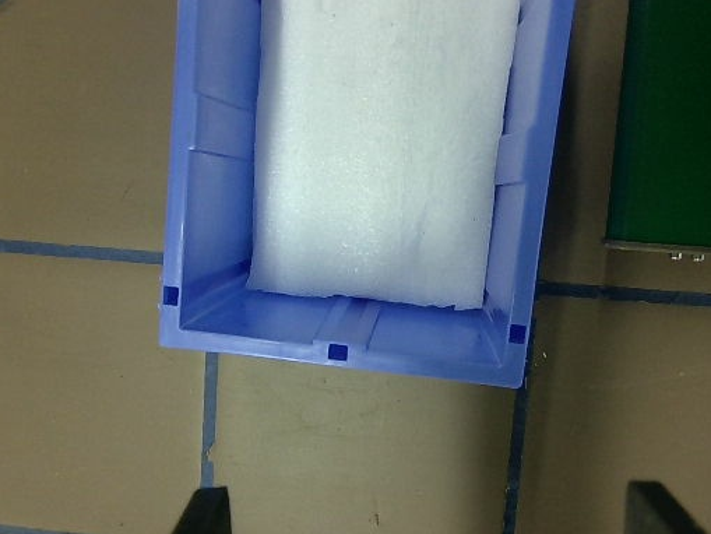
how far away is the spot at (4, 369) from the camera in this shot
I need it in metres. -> It's 0.524 metres away.
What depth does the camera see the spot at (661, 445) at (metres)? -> 0.483 metres, roughly.
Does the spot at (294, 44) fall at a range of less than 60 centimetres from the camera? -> Yes
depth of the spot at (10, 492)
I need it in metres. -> The camera is 0.538 metres from the spot at (10, 492).
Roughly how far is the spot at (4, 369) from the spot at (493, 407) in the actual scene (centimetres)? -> Approximately 38.8 centimetres.
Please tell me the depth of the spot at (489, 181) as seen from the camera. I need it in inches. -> About 17.3 inches from the camera.
